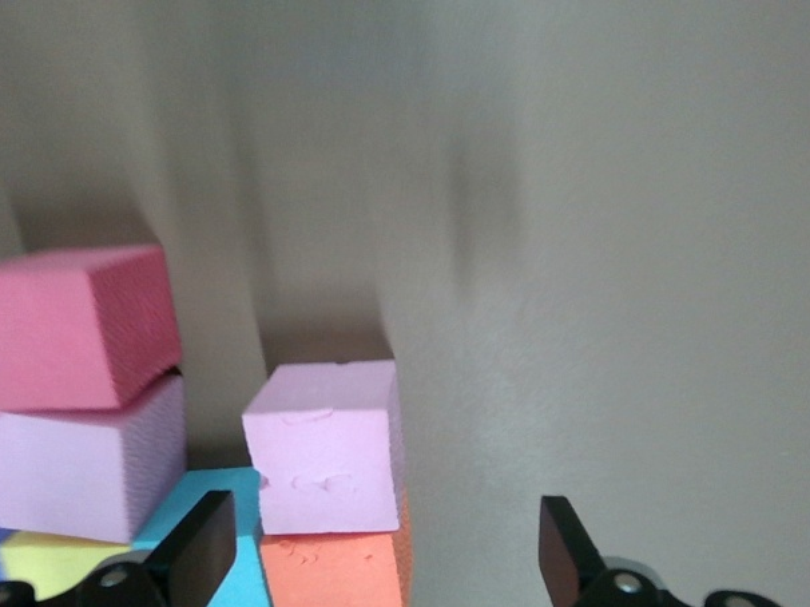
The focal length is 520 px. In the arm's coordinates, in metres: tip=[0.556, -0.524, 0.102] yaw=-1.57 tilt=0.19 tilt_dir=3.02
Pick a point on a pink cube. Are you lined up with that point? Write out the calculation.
Pink cube: at (324, 433)
Where the gripper would land: (402, 418)
Gap right in the image ≈ -0.030 m
Gap up in the image ≈ 0.005 m (measured in the arm's xy plane; from this camera angle, the point appears below the landing spot)
Image right, in the arm's axes = (cos(yaw), sin(yaw)) = (cos(-1.57), sin(-1.57)) = (0.001, -1.000)
Image up, in the arm's axes = (-sin(yaw), cos(yaw)) = (1.000, 0.001)
Move = gap right · image right + gap up · image up = -0.030 · (0.001, -1.000) + 0.005 · (1.000, 0.001) = (0.005, 0.030) m
Target = tip + move = (0.556, -0.524) + (0.005, 0.030) = (0.561, -0.494) m
Distance to move = √(0.005² + 0.030²) = 0.030 m
Lined up (within 0.02 m)? 0.030 ≥ 0.02, so no
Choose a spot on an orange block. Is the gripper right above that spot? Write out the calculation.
Orange block: at (338, 584)
Where the gripper would land: (402, 418)
Gap right in the image ≈ -0.029 m
Gap up in the image ≈ -0.070 m
Image right, in the arm's axes = (cos(yaw), sin(yaw)) = (cos(-1.57), sin(-1.57)) = (0.001, -1.000)
Image up, in the arm's axes = (-sin(yaw), cos(yaw)) = (1.000, 0.001)
Move = gap right · image right + gap up · image up = -0.029 · (0.001, -1.000) + (-0.070) · (1.000, 0.001) = (-0.070, 0.029) m
Target = tip + move = (0.556, -0.524) + (-0.070, 0.029) = (0.486, -0.495) m
Distance to move = √((-0.070)² + 0.029²) = 0.076 m
Lined up (within 0.02 m)? 0.076 ≥ 0.02, so no
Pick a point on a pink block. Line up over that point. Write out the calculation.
Pink block: at (83, 320)
Where the gripper would land: (402, 418)
Gap right in the image ≈ -0.123 m
Gap up in the image ≈ 0.054 m
Image right, in the arm's axes = (cos(yaw), sin(yaw)) = (cos(-1.57), sin(-1.57)) = (0.001, -1.000)
Image up, in the arm's axes = (-sin(yaw), cos(yaw)) = (1.000, 0.001)
Move = gap right · image right + gap up · image up = -0.123 · (0.001, -1.000) + 0.054 · (1.000, 0.001) = (0.054, 0.123) m
Target = tip + move = (0.556, -0.524) + (0.054, 0.123) = (0.610, -0.401) m
Distance to move = √(0.054² + 0.123²) = 0.134 m
Lined up to begin with (within 0.02 m)? 0.134 ≥ 0.02, so no
